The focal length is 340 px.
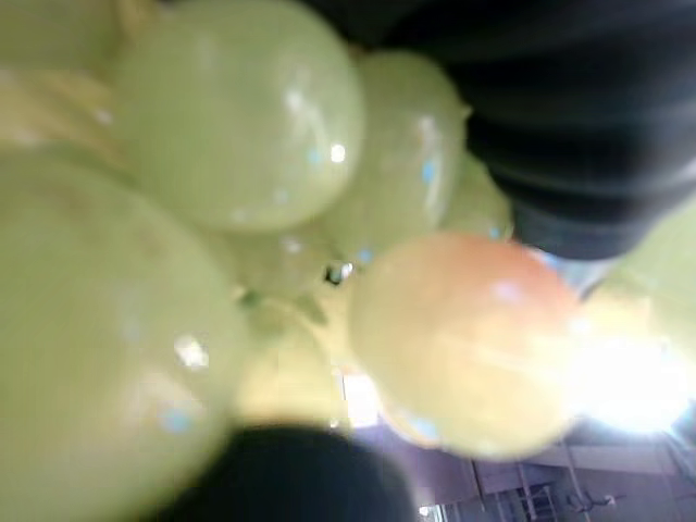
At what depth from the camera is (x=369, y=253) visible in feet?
0.20

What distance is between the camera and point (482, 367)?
0.149 feet

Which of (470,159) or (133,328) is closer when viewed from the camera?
(133,328)

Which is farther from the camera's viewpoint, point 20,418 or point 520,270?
point 520,270

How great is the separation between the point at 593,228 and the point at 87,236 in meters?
0.08

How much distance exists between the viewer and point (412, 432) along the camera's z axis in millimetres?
64

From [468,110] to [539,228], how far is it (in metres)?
0.03

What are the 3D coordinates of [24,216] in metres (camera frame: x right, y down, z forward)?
(-0.036, -0.007, 0.037)

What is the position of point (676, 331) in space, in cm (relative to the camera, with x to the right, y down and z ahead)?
(8.0, 1.2, 8.2)

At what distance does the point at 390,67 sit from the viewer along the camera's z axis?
0.06 metres

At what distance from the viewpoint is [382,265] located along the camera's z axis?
61 mm

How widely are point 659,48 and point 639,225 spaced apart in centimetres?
3.5

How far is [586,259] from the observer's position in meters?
0.07

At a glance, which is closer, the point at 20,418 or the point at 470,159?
the point at 20,418

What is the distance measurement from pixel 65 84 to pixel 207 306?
0.03 metres

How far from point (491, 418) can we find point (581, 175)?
44mm

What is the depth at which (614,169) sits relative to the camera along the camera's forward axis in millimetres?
55

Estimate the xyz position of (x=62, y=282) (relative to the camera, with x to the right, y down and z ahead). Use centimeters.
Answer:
(-3.4, 0.0, 4.0)

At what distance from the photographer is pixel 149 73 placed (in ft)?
0.14

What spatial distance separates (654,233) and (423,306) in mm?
63

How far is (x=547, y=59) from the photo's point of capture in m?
0.05
